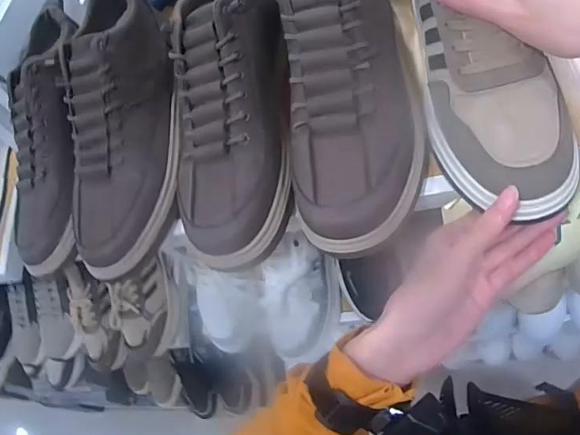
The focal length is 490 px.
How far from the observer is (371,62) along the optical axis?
0.336 metres

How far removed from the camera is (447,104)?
0.317m

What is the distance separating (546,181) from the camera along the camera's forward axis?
0.902 feet

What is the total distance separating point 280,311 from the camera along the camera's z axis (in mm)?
686

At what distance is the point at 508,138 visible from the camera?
282 millimetres

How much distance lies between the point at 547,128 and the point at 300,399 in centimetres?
25.0

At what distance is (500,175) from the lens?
11.27 inches

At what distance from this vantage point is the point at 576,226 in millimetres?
330

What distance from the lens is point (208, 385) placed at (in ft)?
3.721

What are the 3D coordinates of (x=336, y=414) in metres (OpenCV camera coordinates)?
(0.026, 0.139, 0.325)

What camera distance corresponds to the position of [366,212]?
1.051 feet

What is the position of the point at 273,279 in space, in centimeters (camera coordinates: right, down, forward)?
(-2.5, 8.9, 70.3)

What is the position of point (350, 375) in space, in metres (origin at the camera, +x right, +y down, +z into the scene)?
(0.037, 0.109, 0.323)
